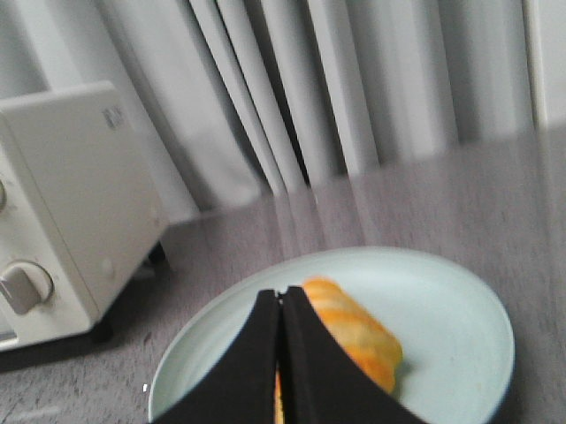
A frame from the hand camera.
(1) If one arm comes in from the left edge of the photo and another from the right, which arm is farther from the pale green plate seen at (442, 300), right or left?
Solution: left
(2) Looking at this photo's reflection in a mirror, which side of the picture is the pale green plate seen at (442, 300) on, right or left?
Solution: left
